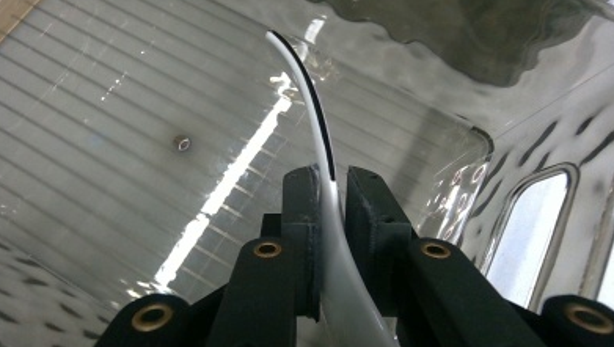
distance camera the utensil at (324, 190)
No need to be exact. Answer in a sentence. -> Relative to the camera, the utensil at (324, 190) sits at a depth of 0.10 metres.
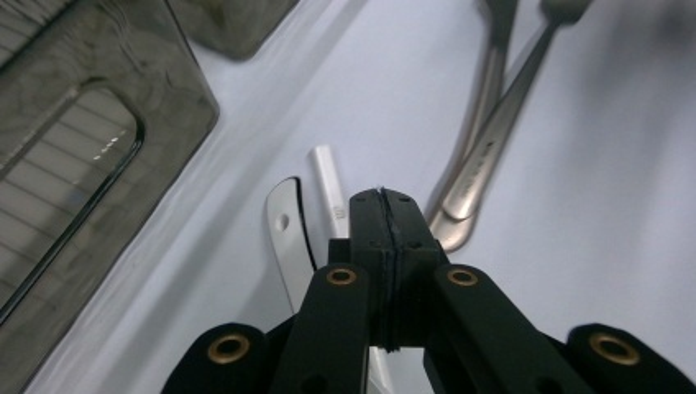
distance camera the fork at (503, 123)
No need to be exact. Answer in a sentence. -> Relative to the camera, the fork at (503, 123) sits at a depth of 0.16 metres.
